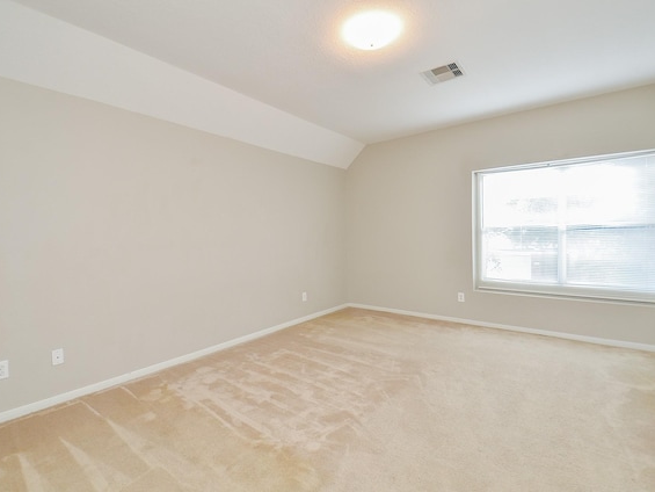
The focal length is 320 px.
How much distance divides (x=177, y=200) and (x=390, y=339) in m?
2.82

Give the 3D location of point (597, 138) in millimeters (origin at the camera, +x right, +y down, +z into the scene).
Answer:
(2970, -1177, 3416)

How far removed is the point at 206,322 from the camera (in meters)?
3.49

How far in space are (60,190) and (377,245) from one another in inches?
157

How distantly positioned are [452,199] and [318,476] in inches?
150

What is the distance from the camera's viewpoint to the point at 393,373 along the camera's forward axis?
113 inches

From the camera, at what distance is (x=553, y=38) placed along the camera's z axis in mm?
2352

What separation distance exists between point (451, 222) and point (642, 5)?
9.04ft

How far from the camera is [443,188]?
4514mm

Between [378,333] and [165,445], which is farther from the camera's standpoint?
[378,333]

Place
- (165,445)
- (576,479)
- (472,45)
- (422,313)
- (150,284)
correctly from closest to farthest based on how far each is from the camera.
(576,479)
(165,445)
(472,45)
(150,284)
(422,313)

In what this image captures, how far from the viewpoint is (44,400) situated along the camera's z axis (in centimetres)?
242

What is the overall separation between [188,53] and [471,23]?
2135 mm

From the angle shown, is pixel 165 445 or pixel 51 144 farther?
pixel 51 144

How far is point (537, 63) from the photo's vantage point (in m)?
2.71

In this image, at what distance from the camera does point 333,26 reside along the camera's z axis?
220cm

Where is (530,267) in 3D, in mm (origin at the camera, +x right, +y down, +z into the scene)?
(2603, 275, 4006)

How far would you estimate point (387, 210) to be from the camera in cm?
508

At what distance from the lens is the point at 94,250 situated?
2.69 metres

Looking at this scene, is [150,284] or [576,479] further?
[150,284]

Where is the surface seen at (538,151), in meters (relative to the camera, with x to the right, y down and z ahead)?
(2.55, -1.14, 3.77)

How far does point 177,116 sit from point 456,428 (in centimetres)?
354

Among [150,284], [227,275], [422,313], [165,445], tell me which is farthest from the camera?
[422,313]
